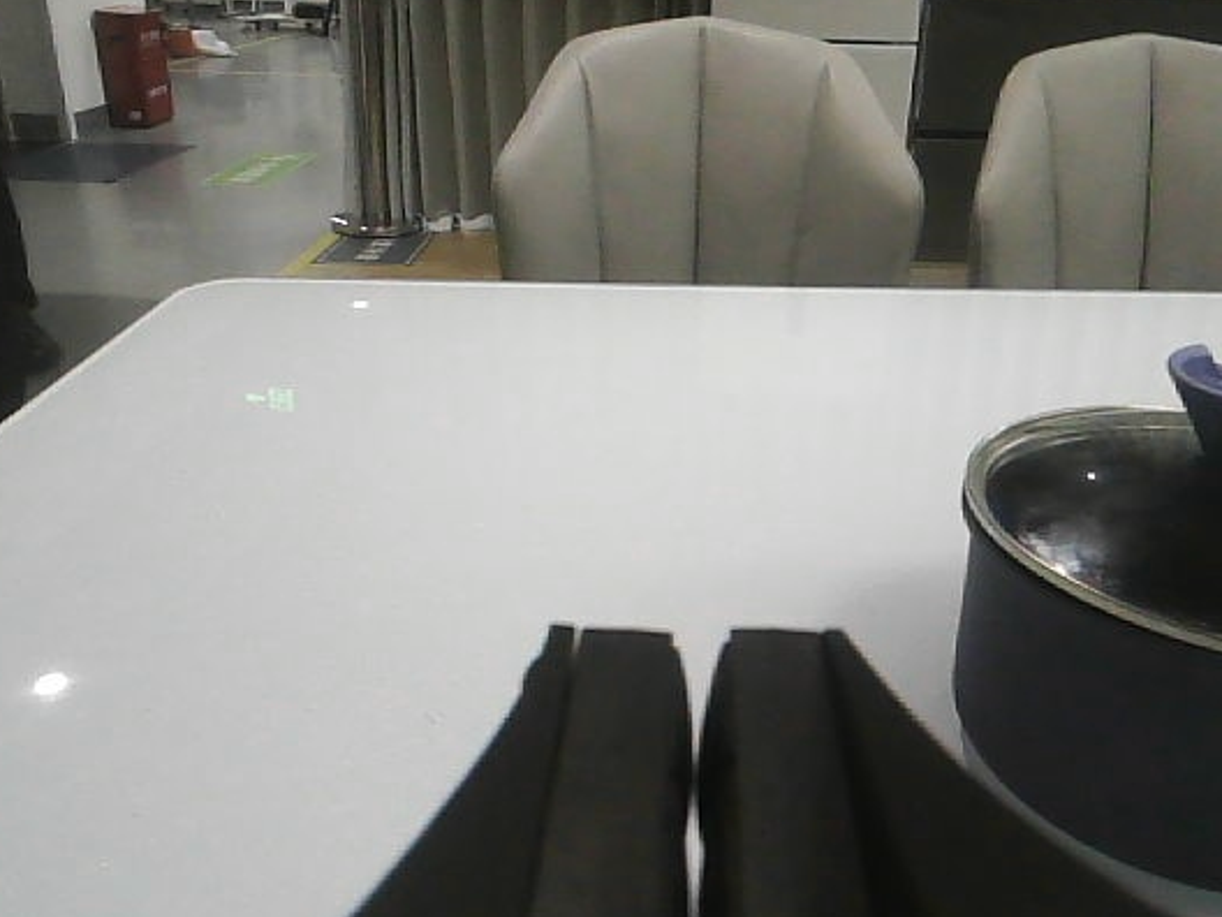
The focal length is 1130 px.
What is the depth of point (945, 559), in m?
0.511
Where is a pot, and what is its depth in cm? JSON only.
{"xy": [1202, 670], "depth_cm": 30.6}
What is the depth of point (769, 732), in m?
0.097
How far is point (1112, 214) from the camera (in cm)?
130.7
